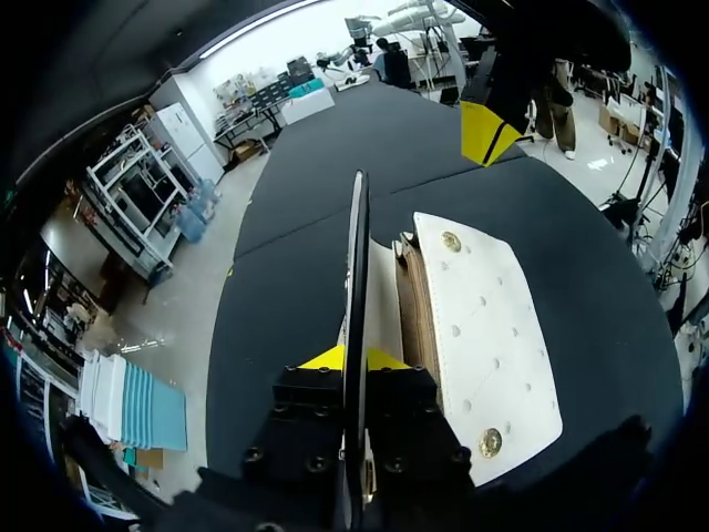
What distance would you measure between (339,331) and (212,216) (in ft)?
11.13

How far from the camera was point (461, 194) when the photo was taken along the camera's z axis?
0.35 metres

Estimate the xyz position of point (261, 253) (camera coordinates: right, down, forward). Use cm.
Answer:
(-18.2, -2.1, 44.0)

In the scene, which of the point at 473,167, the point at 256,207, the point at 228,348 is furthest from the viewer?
the point at 256,207

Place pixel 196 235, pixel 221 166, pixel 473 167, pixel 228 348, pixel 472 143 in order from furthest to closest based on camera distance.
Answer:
pixel 221 166
pixel 196 235
pixel 473 167
pixel 228 348
pixel 472 143

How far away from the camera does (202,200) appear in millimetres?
2790

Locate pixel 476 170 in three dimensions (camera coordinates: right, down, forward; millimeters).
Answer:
(235, -179, 379)

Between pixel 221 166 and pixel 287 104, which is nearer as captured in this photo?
pixel 287 104

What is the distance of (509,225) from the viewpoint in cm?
28.4

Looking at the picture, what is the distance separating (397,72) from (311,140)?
4243 millimetres

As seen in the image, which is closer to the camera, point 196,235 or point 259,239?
point 259,239

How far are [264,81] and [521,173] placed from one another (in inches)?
215.32

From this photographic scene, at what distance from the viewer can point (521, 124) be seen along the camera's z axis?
11.0cm

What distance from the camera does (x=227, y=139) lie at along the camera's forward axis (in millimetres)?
4112

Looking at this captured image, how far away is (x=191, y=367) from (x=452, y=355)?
1.94 metres

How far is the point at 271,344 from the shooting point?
300 mm

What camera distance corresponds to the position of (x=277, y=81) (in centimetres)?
359.2

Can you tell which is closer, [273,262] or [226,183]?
[273,262]

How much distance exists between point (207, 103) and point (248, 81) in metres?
1.08

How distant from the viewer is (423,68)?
3480mm

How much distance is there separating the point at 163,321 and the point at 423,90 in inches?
233.27

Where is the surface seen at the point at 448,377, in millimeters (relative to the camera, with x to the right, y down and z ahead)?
(51, 62, 110)

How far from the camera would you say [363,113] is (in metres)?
0.83
